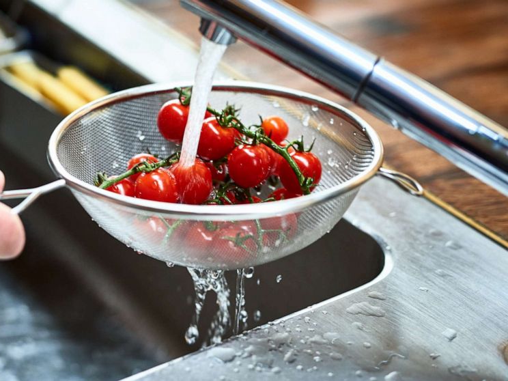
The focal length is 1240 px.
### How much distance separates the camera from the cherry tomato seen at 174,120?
31.4 inches

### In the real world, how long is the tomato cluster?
5.4 inches

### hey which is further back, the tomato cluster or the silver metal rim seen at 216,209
the tomato cluster

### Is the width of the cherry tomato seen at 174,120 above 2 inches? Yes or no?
no

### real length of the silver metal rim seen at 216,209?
7.5 inches

